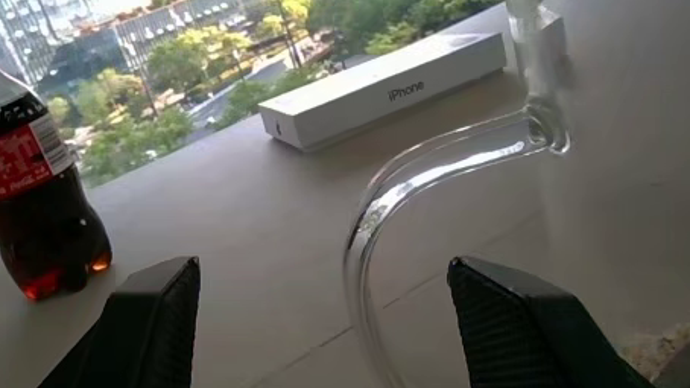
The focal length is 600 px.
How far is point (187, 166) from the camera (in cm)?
58.4
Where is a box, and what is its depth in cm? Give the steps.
Position in the image: (310, 117)
Opposite edges: (270, 133), (502, 41)
Apparent size = sqrt((502 - 270)^2 + (133 - 41)^2) = 250 px
True size: about 20.8 cm
Distance from the camera = focal length * true size / apparent size = 600 * 20.8 / 250 = 49.9 cm
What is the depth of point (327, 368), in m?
0.207
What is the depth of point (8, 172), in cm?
33.8
